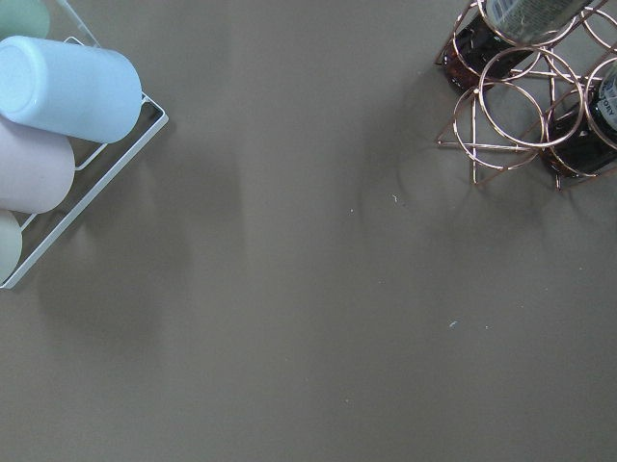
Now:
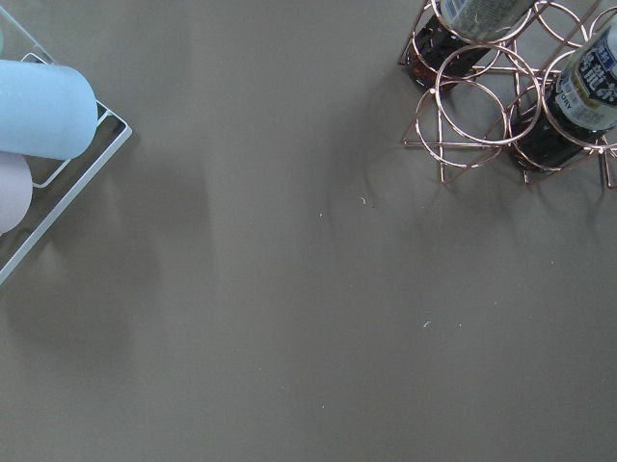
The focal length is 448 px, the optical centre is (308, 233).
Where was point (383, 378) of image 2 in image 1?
[407, 376]
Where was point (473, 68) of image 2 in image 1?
[511, 71]
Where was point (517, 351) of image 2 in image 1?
[542, 356]
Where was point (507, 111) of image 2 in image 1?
[545, 115]
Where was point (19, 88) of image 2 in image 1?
[70, 69]
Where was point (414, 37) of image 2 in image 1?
[454, 37]
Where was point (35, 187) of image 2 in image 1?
[74, 169]
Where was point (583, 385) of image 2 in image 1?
[607, 393]
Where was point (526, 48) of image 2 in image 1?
[563, 53]
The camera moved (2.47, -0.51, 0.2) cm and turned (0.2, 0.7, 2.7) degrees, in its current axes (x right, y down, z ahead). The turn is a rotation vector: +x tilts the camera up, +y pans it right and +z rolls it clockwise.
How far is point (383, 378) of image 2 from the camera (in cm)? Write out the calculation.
Same point in image 1: (407, 376)
Lens distortion: small
With the camera's turn undone = (407, 376) rotated by (-0.2, -0.7, -2.7) degrees = (408, 373)
Parallax in x = 408 - 383 = 25 px
Pixels from centre = 408 - 308 = 100 px
Depth = (focal length * move right - pixels from centre * move ahead) / parallax = (448 * 2.47 - 100 * 0.2) / 25 = (1106.56 - 20) / 25 = 1086.56 / 25 = 43.5 cm
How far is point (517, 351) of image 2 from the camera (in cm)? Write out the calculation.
Same point in image 1: (542, 356)
Lens distortion: small
With the camera's turn undone = (542, 356) rotated by (-0.2, -0.7, -2.7) degrees = (541, 346)
Parallax in x = 541 - 517 = 24 px
Pixels from centre = 541 - 308 = 233 px
Depth = (focal length * move right - pixels from centre * move ahead) / parallax = (448 * 2.47 - 233 * 0.2) / 24 = (1106.56 - 46.6) / 24 = 1059.96 / 24 = 44.2 cm
